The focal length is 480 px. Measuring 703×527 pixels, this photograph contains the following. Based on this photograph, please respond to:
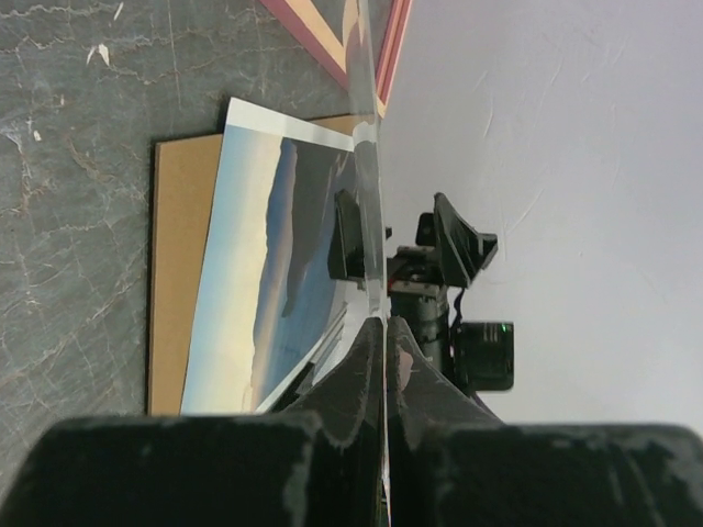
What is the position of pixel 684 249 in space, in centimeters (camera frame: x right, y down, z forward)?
(52.9, -2.2, 70.8)

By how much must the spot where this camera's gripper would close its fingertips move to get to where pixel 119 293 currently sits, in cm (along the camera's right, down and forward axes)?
(-12.0, -0.5, 8.5)

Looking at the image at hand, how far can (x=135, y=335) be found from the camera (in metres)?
0.26

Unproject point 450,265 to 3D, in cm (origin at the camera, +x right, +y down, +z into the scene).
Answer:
(8.5, 0.1, 39.8)

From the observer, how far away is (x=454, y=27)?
0.71 metres

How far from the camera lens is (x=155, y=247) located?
0.24 meters

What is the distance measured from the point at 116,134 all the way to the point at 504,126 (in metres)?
0.64

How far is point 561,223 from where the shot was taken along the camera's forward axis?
744 mm

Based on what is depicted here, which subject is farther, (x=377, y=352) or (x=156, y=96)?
(x=156, y=96)

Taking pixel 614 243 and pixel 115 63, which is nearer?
pixel 115 63

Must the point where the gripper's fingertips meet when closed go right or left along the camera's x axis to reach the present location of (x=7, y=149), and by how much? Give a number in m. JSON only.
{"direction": "left", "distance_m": 0.121}

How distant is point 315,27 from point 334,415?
0.37 m

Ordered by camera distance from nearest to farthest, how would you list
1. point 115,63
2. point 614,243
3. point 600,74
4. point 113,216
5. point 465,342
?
point 115,63, point 113,216, point 465,342, point 600,74, point 614,243

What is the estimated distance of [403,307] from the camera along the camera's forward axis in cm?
44.1

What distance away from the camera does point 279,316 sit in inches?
18.71

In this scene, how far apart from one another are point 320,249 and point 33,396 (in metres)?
0.38

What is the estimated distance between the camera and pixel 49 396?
20.8 cm

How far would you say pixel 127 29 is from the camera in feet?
0.64

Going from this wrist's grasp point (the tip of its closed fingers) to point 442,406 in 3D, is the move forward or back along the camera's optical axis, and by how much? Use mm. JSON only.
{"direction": "back", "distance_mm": 72}

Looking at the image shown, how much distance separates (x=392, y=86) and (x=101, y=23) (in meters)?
0.62

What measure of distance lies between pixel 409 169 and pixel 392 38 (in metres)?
0.22

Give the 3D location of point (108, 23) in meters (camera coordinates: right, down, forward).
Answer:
(-0.091, -0.090, 0.185)

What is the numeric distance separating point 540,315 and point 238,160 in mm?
647

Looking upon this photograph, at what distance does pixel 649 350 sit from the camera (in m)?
0.76

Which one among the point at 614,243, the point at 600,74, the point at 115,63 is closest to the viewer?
the point at 115,63

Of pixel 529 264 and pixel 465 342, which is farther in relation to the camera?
pixel 529 264

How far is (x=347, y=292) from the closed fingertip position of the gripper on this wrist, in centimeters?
72.3
